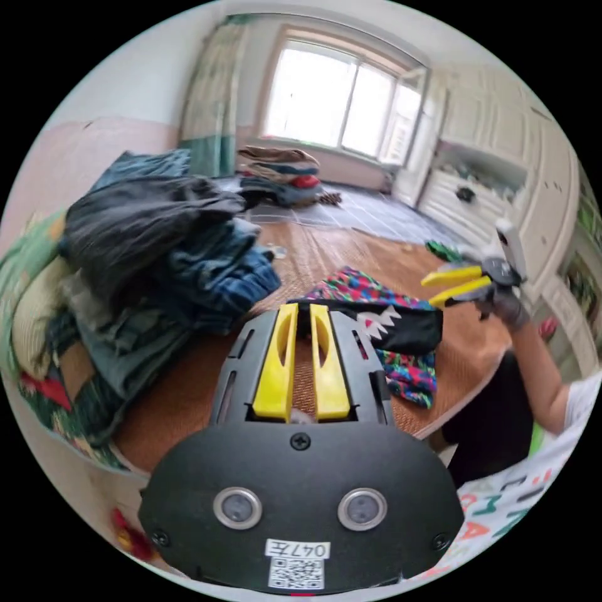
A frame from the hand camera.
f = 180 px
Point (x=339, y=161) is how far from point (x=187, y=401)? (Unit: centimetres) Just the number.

336.7

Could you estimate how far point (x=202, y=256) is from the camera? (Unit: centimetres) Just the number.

27.1

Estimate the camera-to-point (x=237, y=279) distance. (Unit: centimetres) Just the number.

30.3

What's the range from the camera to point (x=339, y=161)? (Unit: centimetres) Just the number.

229.1

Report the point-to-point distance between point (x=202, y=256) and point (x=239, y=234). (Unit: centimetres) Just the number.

10.2

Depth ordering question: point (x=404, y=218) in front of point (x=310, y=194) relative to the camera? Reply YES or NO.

NO

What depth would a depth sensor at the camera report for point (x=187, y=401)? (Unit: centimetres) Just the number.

23.5

